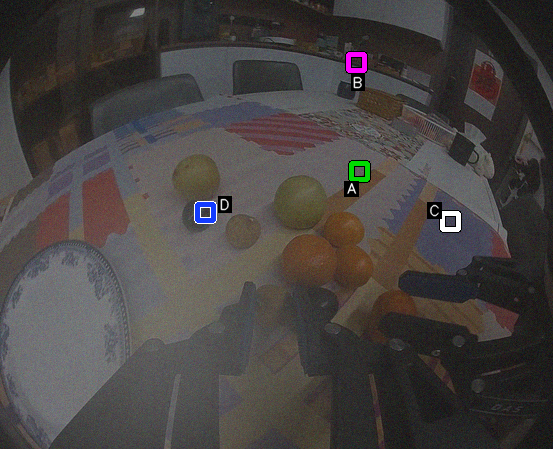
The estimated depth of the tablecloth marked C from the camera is 24.0 cm.
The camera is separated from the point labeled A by 29.3 cm.
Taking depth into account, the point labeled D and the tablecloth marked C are 33.2 cm apart.
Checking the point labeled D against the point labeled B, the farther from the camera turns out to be the point labeled B.
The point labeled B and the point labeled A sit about 185.2 cm from each other.
